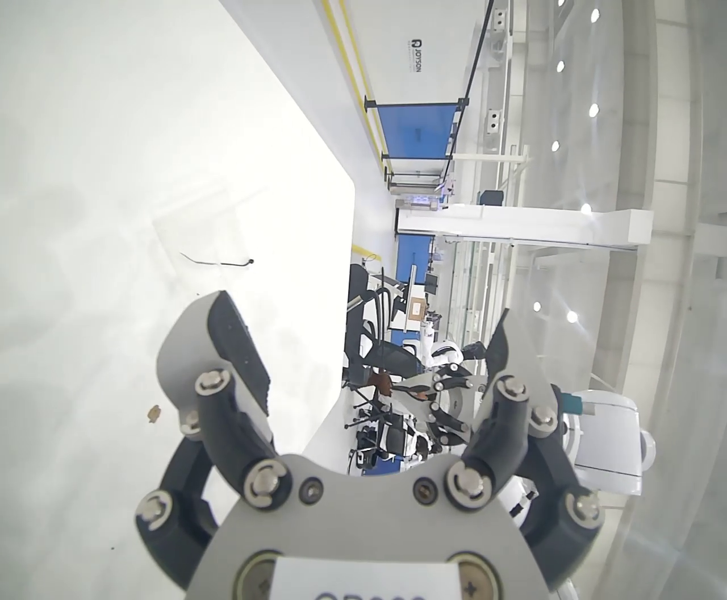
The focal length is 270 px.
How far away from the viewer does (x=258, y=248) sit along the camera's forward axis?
0.325 metres

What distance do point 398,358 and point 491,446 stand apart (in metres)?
1.526

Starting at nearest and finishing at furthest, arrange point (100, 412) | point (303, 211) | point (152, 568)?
1. point (100, 412)
2. point (152, 568)
3. point (303, 211)

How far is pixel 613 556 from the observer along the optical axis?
3360mm

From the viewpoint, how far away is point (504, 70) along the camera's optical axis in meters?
4.297

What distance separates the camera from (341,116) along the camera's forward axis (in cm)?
236.5

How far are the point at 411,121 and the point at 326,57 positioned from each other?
151.3cm

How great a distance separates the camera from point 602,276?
3.981 metres

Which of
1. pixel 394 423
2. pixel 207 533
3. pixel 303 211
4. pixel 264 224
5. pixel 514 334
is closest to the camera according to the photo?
pixel 207 533

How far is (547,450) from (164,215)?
26.1cm

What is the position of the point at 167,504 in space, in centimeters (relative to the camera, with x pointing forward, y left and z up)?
(6.0, 4.8, -4.8)

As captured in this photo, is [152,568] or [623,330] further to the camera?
[623,330]

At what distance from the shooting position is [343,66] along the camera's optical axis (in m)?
2.231

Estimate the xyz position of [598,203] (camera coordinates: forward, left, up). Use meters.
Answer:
(3.771, -3.311, 1.413)

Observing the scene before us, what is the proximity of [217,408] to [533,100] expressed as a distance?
20.075 ft

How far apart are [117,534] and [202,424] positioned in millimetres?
229

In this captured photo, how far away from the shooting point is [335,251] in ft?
2.061

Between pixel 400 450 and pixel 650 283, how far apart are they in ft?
13.367

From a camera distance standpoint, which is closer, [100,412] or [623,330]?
[100,412]

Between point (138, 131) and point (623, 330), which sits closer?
point (138, 131)

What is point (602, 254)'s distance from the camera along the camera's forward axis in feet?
13.069

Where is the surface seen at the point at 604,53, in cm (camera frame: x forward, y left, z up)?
(333.8, -328.9, 347.5)

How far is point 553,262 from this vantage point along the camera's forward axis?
482.3cm
